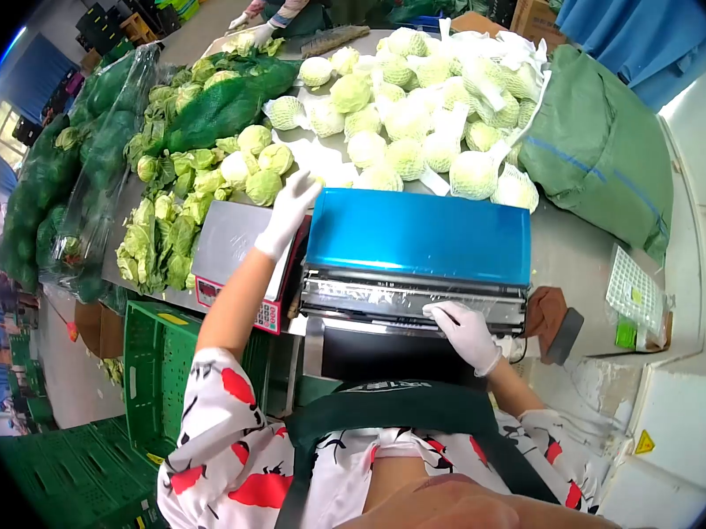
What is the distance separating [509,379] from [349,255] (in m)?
0.391

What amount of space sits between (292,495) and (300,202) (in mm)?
412

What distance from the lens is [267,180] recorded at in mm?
711

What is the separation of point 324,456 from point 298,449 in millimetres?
34

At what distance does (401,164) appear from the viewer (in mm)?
661

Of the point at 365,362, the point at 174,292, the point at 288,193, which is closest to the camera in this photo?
the point at 288,193

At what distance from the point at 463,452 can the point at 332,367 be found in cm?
43.7

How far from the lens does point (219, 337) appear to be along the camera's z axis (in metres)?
0.359

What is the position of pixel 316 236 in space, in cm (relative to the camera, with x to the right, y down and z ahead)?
(-7.8, -6.0, 58.2)

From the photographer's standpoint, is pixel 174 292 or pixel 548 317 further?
pixel 174 292

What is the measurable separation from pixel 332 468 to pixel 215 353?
0.239m

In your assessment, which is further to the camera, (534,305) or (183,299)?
(183,299)

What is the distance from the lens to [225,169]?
730mm

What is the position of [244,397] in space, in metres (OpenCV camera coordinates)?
(-0.127, 0.152, 0.268)

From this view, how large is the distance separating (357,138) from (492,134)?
385 millimetres

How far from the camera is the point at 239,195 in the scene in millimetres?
824

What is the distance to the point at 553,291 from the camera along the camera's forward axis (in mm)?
610

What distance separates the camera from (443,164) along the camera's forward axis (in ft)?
2.192

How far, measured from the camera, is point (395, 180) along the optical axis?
2.160ft

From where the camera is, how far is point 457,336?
36.9cm

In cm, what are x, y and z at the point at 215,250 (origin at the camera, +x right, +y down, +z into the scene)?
(-37.9, -3.7, 68.1)

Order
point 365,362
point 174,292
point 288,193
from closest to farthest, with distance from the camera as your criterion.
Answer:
point 288,193
point 365,362
point 174,292
